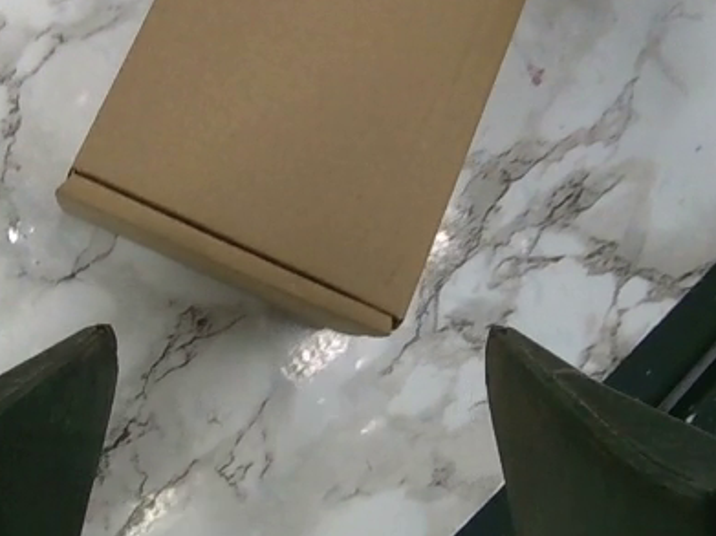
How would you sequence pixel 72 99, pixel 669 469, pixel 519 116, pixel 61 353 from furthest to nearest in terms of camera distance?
pixel 519 116
pixel 72 99
pixel 61 353
pixel 669 469

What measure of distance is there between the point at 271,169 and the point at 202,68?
0.098 feet

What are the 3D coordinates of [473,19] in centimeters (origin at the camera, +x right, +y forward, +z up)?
(3.2, 20.1, 7.0)

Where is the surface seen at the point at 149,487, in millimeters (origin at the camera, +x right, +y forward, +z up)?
(-63, 213, -66)

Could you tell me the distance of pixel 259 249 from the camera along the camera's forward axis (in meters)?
0.176

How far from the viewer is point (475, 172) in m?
0.260

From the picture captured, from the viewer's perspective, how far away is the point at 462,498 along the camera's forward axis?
251 millimetres

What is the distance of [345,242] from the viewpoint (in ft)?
0.602

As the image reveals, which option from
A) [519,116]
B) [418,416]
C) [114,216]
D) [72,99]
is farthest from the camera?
[519,116]

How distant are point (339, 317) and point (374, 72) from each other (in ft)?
0.215

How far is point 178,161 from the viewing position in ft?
0.558

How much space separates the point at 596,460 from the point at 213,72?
12.7 centimetres

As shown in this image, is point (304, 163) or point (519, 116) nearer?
point (304, 163)

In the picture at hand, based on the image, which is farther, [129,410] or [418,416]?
[418,416]

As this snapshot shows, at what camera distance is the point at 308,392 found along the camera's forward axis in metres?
0.233

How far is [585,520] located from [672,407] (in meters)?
0.216

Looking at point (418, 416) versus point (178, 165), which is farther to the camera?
point (418, 416)

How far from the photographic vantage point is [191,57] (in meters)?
0.172

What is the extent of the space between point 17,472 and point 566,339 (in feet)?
0.694

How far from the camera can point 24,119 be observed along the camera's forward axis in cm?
20.5

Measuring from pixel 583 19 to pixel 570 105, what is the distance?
3.6 cm

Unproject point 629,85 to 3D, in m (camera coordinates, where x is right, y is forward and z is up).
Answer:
(0.108, 0.289, 0.073)

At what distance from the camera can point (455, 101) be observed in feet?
0.646
